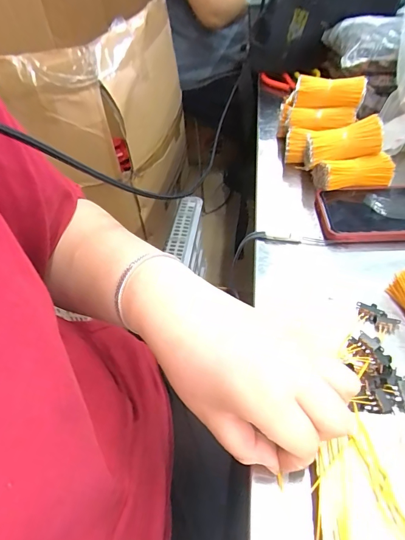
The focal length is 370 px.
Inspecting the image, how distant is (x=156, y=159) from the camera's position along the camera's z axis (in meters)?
0.800

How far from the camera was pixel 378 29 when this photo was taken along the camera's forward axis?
510 mm

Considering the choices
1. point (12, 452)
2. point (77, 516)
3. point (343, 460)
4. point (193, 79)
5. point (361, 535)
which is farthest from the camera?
point (193, 79)

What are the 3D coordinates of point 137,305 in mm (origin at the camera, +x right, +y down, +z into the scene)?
(-44, 24, 247)

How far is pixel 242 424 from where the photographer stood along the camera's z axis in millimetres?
227

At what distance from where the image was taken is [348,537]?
0.674 ft

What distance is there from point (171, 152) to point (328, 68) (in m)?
0.392

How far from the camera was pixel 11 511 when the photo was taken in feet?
0.499

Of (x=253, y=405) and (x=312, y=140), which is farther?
(x=312, y=140)

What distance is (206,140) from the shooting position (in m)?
1.307

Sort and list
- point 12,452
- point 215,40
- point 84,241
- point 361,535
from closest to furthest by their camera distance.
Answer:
point 12,452 < point 361,535 < point 84,241 < point 215,40

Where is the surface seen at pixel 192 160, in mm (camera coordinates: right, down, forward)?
(-40, -440, 1474)

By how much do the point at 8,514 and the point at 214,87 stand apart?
114.1 centimetres

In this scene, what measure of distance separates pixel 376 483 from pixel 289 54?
66.3cm

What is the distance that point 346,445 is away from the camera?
236 millimetres

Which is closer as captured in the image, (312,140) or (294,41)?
(312,140)

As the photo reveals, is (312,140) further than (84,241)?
Yes

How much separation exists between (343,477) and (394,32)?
541 mm

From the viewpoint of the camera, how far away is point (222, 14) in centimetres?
89.1

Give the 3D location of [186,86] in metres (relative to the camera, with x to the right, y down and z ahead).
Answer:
(-0.048, -0.567, 1.132)

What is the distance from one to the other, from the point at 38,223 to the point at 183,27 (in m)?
0.930

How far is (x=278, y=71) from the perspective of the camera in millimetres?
661

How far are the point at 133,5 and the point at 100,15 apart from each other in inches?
4.72
